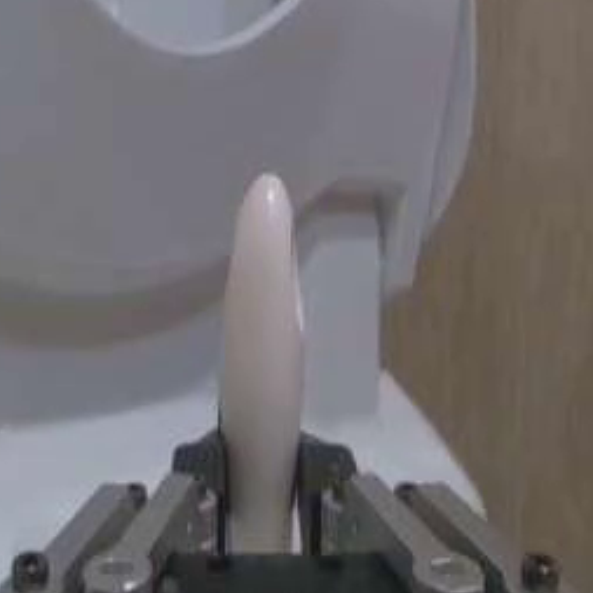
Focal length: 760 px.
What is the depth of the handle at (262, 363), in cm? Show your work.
Actual size: about 2.0 cm
Edge pixels: (224, 362), (304, 365)
Size in the image = sqrt((304 - 224)^2 + (365 - 362)^2) = 80 px
Depth = focal length * actual size / size in the image = 760 * 2.0 / 80 = 19.0 cm
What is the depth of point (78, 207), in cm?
25.6
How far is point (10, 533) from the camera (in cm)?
24.4
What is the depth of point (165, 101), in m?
0.28
